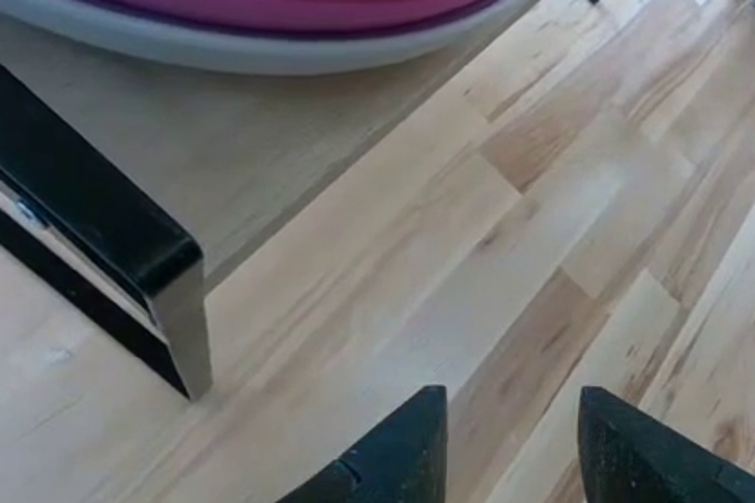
How far apart are the jaw tips and the pink plate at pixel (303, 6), in m? Return JSON.
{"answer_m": 0.086}
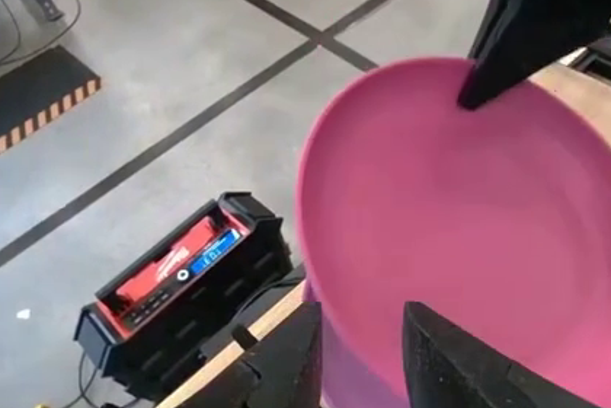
How far apart are the jaw tips and the pink plate at pixel (472, 210), in m? Return JSON.
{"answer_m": 0.168}
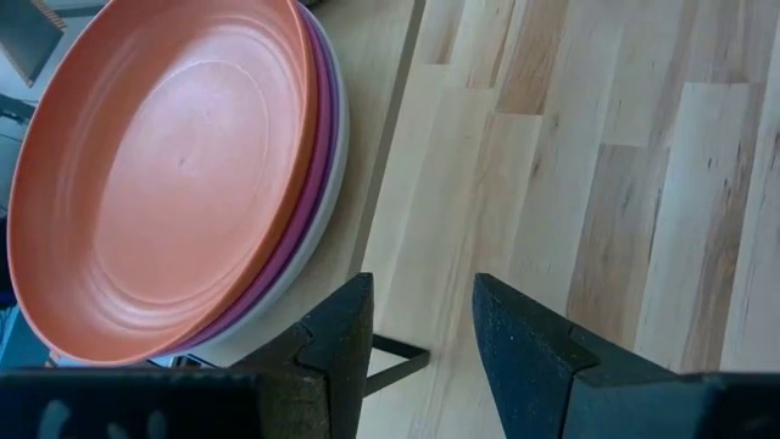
How far apart are the jaw tips and the round terracotta plate at pixel (166, 154), in m? Return JSON.
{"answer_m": 0.177}
